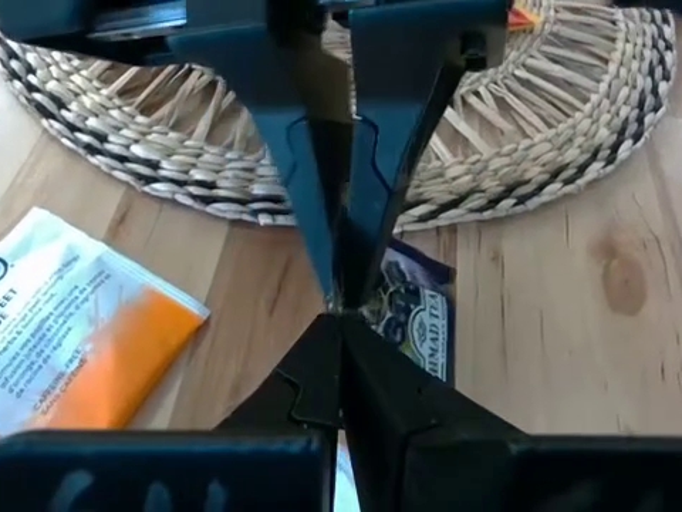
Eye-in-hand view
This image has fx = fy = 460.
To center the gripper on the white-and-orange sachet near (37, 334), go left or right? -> left
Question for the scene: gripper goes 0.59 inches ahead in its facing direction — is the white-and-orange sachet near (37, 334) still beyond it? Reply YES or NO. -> YES
